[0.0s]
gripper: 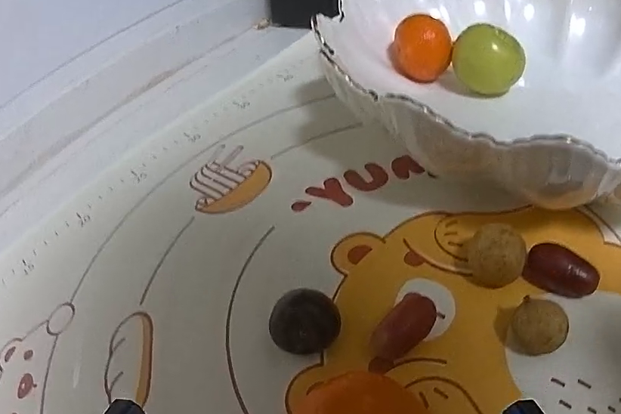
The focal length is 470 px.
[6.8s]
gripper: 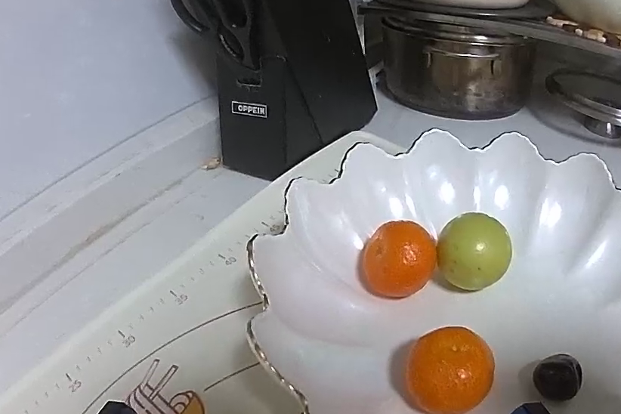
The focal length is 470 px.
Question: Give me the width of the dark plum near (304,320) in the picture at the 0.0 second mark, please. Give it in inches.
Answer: 1.1 inches

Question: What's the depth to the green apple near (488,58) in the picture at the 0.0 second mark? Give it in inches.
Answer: 10.0 inches

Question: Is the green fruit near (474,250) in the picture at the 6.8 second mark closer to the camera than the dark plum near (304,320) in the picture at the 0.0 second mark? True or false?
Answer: false

